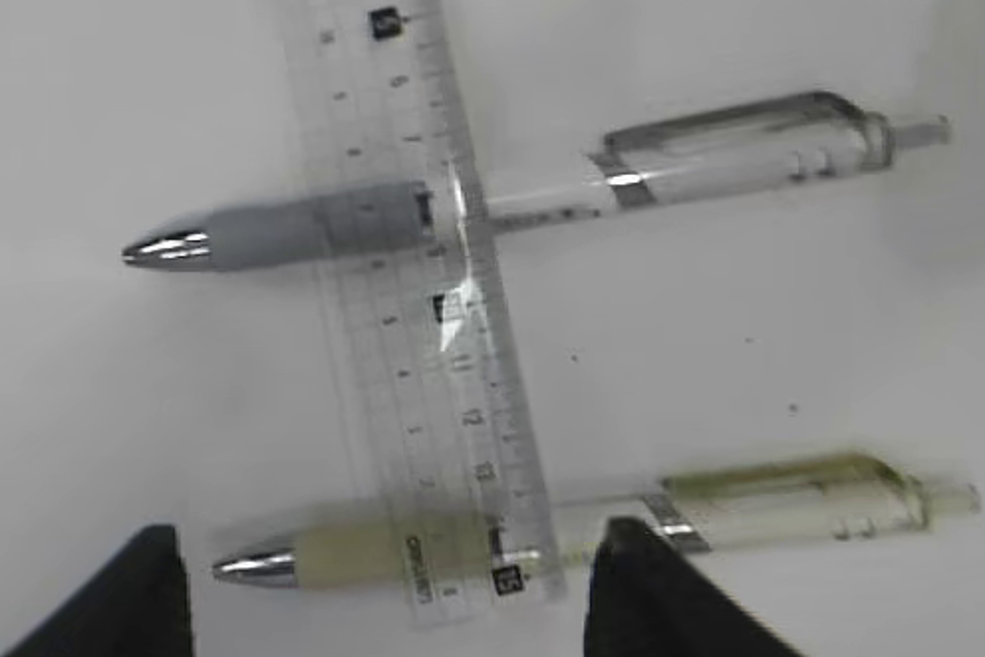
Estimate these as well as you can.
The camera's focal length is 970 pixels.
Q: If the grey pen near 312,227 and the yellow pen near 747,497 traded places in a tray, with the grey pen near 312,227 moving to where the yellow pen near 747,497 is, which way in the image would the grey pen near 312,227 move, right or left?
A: right
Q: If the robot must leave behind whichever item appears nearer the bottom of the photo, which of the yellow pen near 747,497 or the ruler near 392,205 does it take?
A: the ruler
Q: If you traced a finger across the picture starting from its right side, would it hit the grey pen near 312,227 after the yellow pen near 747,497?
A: yes
